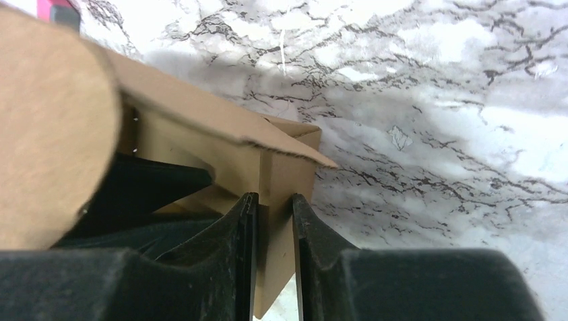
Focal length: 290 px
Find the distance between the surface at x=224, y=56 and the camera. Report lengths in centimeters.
19.1 cm
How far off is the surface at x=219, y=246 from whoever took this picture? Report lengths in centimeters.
8.0 cm
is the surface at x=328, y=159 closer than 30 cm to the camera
yes
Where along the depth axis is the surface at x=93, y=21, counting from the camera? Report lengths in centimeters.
28.0 cm
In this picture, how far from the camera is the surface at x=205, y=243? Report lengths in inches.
3.3 in
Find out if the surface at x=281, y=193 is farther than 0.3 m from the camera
no
